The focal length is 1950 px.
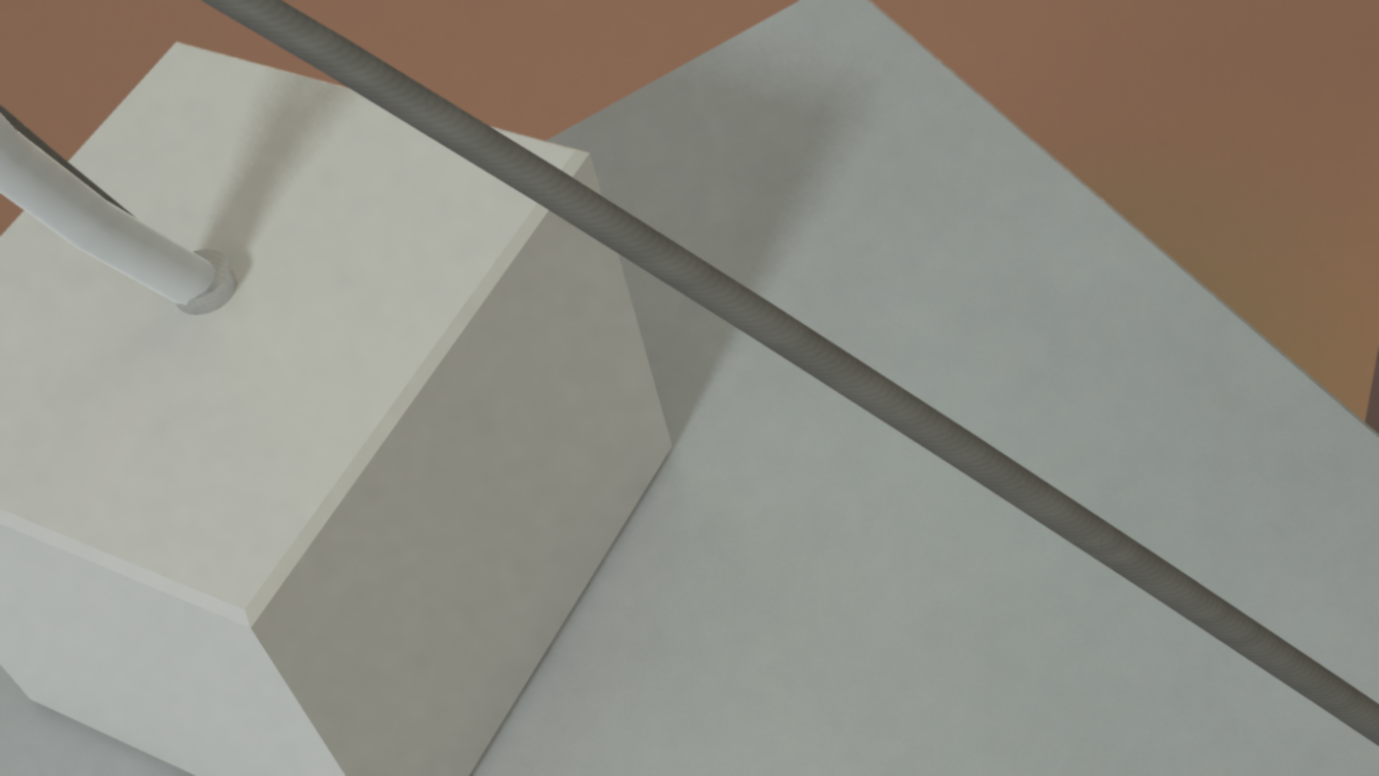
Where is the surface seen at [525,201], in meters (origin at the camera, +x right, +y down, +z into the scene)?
(-0.034, -0.039, 0.404)

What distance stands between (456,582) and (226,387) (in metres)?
0.07

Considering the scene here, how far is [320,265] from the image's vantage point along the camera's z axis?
40.2 cm

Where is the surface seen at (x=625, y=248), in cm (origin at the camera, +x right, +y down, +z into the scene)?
(-0.7, -1.6, 22.9)

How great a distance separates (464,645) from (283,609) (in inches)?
2.88

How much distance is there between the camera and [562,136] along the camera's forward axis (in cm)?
57.4

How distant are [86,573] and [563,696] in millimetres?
125

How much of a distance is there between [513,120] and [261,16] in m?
1.46

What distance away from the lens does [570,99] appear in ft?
5.49

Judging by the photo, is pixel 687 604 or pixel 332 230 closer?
pixel 332 230

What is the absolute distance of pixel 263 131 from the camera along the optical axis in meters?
0.43

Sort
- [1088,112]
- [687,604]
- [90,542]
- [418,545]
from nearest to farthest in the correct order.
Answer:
[90,542] < [418,545] < [687,604] < [1088,112]

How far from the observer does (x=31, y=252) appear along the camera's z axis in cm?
41.9

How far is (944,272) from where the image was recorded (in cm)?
51.8

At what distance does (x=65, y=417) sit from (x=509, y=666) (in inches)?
4.63

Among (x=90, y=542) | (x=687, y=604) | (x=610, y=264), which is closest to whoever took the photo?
(x=90, y=542)

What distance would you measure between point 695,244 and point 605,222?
31.1 centimetres

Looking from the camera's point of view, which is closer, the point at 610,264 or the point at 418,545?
the point at 418,545

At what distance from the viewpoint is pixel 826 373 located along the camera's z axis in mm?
235

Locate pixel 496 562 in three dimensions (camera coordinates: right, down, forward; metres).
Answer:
(-0.042, 0.038, 0.428)

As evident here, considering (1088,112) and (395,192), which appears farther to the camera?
(1088,112)

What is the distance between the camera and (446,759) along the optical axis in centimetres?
43.3

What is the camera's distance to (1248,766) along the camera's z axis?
41.9 cm
